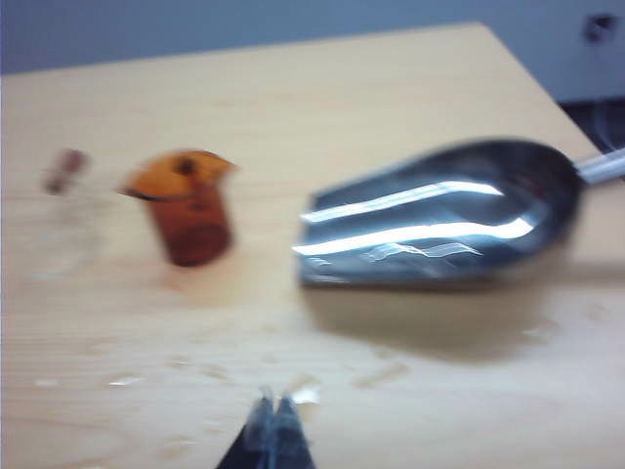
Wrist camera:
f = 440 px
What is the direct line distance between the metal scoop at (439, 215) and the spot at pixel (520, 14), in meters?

1.766 meters

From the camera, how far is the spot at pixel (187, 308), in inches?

10.8 inches

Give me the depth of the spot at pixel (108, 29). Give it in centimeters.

159.1 centimeters

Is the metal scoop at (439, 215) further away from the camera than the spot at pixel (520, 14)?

No

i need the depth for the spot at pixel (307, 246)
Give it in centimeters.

29.4 centimeters

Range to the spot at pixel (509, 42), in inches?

69.4 inches

